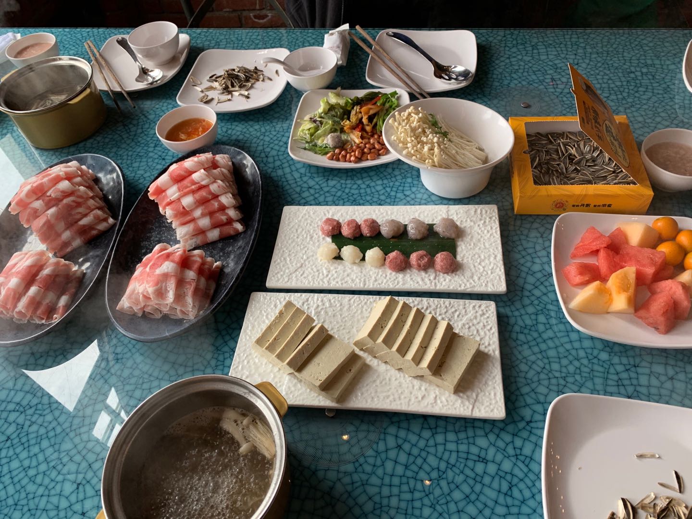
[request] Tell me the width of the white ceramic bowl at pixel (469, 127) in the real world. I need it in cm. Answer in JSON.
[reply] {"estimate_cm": 18.6}
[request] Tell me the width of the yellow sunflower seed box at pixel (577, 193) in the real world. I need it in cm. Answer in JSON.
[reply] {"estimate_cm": 19.0}
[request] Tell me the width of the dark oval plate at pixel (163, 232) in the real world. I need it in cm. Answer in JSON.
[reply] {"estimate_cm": 18.4}
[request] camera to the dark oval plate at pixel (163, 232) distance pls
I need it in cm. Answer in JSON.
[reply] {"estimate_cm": 87.6}
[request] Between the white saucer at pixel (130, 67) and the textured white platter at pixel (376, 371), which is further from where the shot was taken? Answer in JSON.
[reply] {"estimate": "white saucer"}
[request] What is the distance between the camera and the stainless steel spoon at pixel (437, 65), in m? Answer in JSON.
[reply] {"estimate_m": 1.045}
